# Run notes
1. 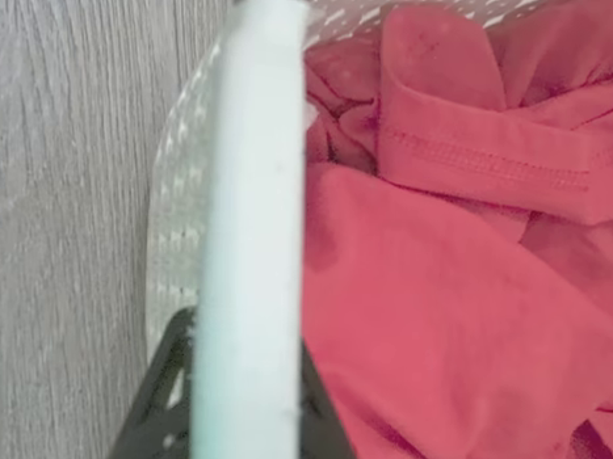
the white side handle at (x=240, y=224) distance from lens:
2.7 inches
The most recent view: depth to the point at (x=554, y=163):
7.7 inches
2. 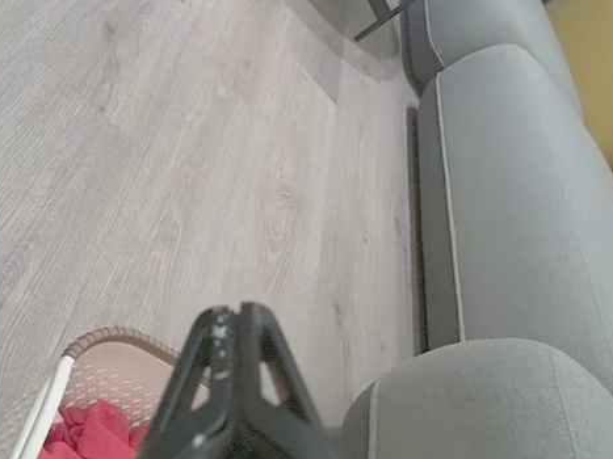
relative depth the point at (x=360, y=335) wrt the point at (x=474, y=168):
-14.1 inches
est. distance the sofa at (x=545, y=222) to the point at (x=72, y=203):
34.4 inches
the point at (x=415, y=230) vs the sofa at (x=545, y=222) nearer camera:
the sofa at (x=545, y=222)
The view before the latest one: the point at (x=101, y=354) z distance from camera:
8.6 inches
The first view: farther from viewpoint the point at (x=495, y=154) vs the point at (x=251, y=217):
the point at (x=495, y=154)
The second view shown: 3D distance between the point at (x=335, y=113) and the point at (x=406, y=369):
30.0 inches
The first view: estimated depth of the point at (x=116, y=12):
8.7 inches
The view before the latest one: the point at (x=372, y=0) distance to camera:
7.2 inches
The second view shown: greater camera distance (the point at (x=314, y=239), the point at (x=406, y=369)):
the point at (x=314, y=239)
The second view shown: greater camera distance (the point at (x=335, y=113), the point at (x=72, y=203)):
the point at (x=335, y=113)
